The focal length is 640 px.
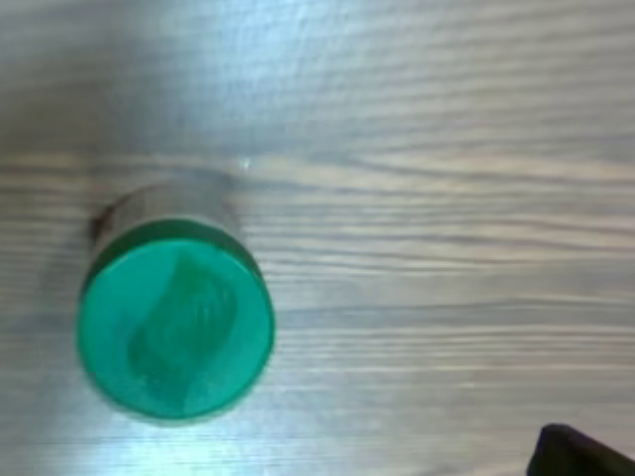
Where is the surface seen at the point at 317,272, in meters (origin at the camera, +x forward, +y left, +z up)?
(0.304, 0.001, -0.016)

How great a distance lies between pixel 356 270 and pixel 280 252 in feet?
0.13

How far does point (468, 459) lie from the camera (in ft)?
1.16

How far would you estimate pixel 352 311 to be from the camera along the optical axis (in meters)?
0.31

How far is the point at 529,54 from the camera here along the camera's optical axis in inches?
11.88

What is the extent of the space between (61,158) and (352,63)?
0.436 feet

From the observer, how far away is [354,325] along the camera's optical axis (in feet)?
1.04

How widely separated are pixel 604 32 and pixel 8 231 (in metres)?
0.28

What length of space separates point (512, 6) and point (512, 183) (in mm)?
80

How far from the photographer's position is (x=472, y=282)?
1.068 feet

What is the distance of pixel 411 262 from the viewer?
31.5 cm

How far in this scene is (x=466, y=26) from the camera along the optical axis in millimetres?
291

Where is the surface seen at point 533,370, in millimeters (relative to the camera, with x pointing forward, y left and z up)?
(348, -109, -68)

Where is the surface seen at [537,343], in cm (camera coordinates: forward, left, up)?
(34.4, -11.0, -5.3)

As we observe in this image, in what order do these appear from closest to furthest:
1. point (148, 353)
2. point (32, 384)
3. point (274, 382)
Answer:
point (148, 353)
point (32, 384)
point (274, 382)

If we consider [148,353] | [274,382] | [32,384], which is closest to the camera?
[148,353]

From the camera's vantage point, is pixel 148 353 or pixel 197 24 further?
pixel 197 24

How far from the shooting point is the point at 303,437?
32.6 centimetres

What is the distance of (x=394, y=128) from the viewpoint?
0.29m

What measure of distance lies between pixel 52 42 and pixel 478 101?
0.621 ft

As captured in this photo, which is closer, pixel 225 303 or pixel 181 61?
pixel 225 303

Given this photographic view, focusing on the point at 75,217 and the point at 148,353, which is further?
the point at 75,217

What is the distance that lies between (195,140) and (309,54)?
0.06m
